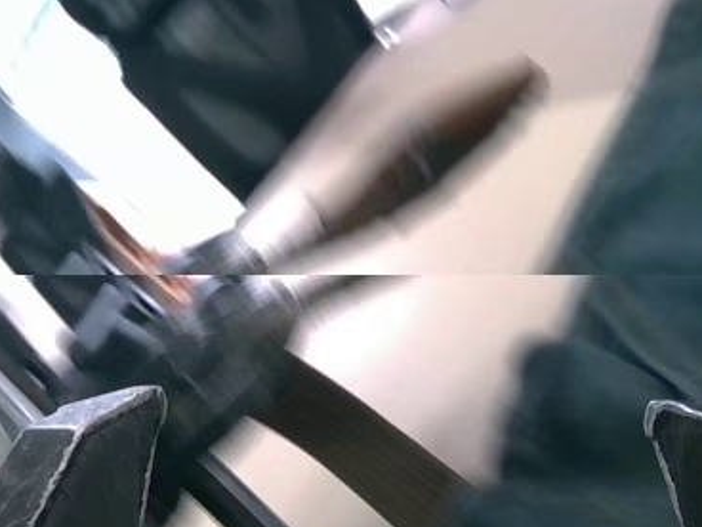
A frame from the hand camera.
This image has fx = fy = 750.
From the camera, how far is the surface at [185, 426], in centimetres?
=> 19.6 centimetres
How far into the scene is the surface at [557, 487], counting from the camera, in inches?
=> 8.4 inches
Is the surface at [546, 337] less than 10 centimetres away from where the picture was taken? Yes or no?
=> No
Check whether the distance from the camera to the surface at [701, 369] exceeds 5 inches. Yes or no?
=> Yes
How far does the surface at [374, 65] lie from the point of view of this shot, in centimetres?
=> 79.6 centimetres
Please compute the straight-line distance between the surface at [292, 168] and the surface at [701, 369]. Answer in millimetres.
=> 580 millimetres
